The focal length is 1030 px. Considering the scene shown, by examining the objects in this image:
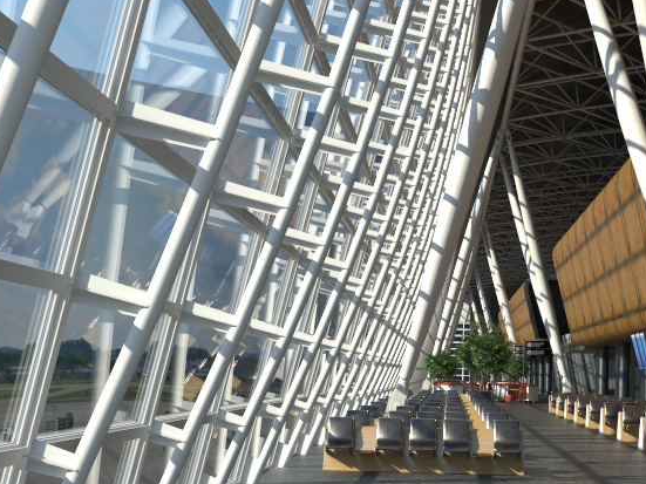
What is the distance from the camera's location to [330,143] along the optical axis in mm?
12043

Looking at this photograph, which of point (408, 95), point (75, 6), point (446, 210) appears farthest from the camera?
point (446, 210)

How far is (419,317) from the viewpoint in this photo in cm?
2418

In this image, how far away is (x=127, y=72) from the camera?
6.70 m

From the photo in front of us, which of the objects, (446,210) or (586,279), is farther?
(586,279)

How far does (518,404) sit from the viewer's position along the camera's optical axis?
52.5m

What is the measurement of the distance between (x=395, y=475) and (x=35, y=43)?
13058 mm

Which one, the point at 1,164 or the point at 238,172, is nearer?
the point at 1,164

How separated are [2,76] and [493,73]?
20.4 meters

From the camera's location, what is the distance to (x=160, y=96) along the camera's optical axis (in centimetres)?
765

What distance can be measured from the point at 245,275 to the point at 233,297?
0.41 meters

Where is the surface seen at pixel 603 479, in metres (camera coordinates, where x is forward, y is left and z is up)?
(15.72, -4.36, -3.68)

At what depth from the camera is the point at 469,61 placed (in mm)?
28422

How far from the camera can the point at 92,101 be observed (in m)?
6.26

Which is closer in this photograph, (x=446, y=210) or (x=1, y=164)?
(x=1, y=164)

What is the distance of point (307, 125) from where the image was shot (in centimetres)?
1329

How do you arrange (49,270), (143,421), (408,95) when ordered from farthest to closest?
(408,95), (143,421), (49,270)

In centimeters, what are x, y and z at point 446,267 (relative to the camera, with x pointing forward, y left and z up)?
(2415, -286, -61)

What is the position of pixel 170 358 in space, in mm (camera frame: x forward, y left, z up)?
(9255, 1373, -1043)

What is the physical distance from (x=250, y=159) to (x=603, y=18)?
19.4 metres

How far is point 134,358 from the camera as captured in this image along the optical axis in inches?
253

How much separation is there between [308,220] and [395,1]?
16.3 feet

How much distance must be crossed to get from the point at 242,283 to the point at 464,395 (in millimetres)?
32741
